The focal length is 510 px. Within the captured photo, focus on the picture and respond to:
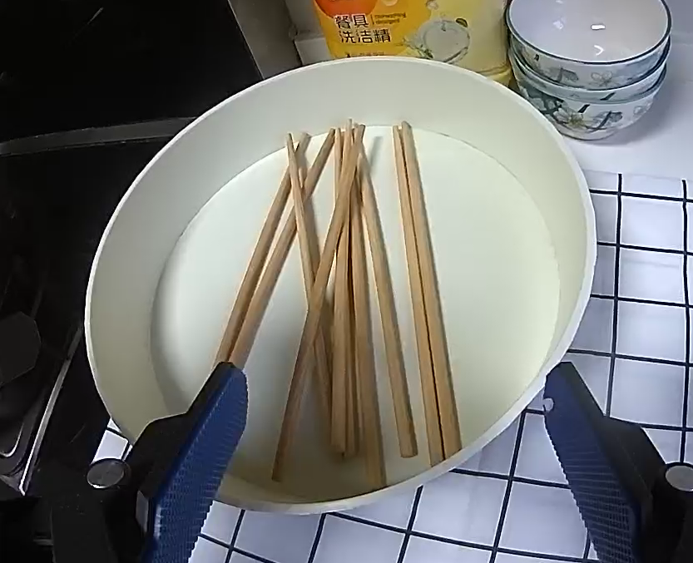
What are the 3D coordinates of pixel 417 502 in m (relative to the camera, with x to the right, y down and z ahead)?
(0.035, 0.118, 0.254)

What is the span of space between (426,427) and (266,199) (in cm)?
19.9

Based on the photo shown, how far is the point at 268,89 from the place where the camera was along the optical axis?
0.349 m

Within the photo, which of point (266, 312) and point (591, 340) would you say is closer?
point (591, 340)

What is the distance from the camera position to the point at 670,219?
28.7 centimetres

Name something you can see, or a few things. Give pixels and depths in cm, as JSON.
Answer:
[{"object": "white basin", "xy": [126, 269], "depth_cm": 32.1}, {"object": "chopsticks", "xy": [359, 302], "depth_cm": 29.7}]

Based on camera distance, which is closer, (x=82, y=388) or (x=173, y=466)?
(x=173, y=466)

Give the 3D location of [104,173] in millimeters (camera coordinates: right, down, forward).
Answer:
(-258, -110, 490)

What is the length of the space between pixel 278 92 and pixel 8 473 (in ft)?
1.208

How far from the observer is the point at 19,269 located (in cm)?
36.1

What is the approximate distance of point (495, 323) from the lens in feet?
0.889

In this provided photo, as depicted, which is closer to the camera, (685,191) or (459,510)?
(459,510)

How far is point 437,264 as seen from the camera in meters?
0.299

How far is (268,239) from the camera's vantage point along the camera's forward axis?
33.8cm

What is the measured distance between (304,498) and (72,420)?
21.3 centimetres

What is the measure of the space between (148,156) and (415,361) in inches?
14.06

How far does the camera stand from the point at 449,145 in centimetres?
34.4

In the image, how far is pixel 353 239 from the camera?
32.2cm
